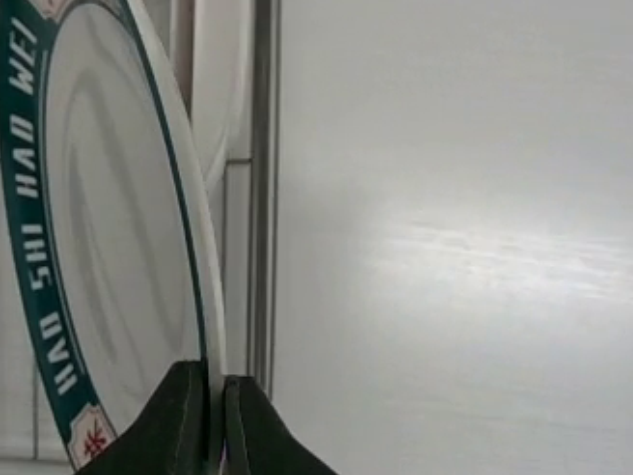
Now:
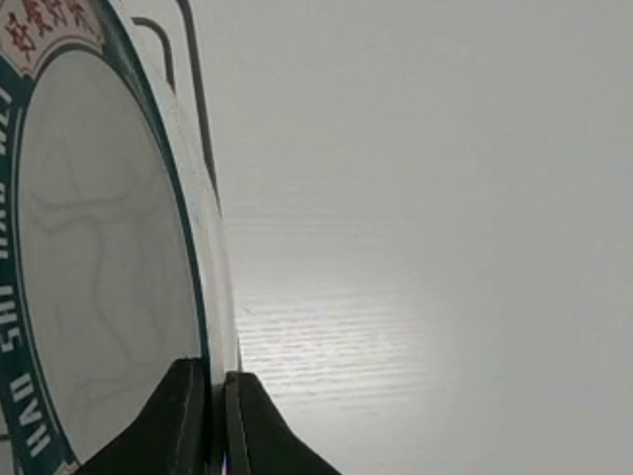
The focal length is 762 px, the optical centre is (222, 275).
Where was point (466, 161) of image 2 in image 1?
out of view
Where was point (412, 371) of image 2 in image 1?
[494, 162]
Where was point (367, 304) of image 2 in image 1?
[460, 92]
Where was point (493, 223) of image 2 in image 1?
[613, 26]
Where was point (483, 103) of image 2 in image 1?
out of view
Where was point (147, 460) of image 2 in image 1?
on the gripper
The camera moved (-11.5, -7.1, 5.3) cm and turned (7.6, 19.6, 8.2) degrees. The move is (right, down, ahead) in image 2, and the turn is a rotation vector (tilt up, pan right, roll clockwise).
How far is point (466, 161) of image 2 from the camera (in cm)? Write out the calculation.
Same point in image 1: out of view, so can't triangulate
Depth by eye ≈ 45.5 cm
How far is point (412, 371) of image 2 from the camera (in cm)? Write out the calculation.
Same point in image 1: (494, 162)
Lens distortion: small
Corrected for the turn = (494, 162) rotated by (-7.6, -19.6, -8.2) degrees = (211, 251)
Shift in x = 211 - 412 = -201 px
Pixels from centre = 211 - 222 = -11 px
Depth = (focal length × move right - pixels from centre × move ahead) / shift = (762 × (-11.5) - (-11) × 5.3) / (-201) = (-8763 - (-58.3)) / (-201) = -8704.7 / (-201) = 43.3 cm
